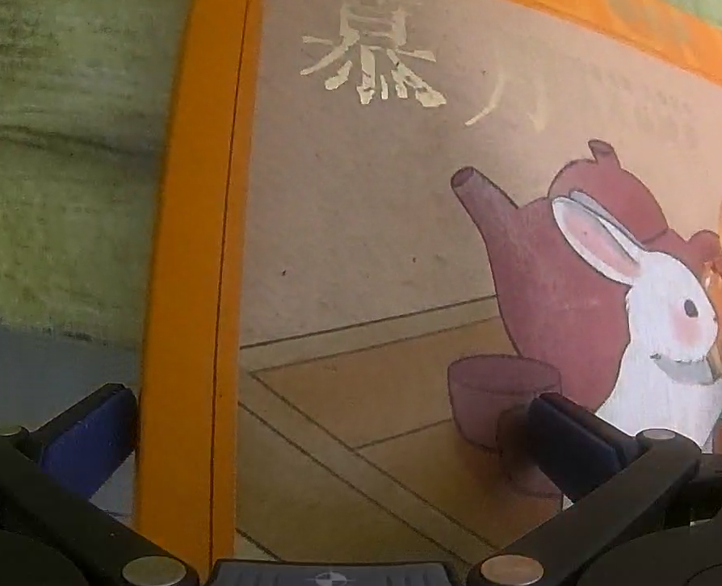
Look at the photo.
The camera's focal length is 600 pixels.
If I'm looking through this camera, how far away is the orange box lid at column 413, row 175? Approximately 6.6 inches
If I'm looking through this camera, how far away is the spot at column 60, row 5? Approximately 7.5 inches
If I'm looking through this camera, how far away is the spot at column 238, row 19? Approximately 6.6 inches
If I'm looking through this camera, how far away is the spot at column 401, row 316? Approximately 6.1 inches
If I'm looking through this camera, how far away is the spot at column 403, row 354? Approximately 6.0 inches
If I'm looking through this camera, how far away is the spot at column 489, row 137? Approximately 7.0 inches
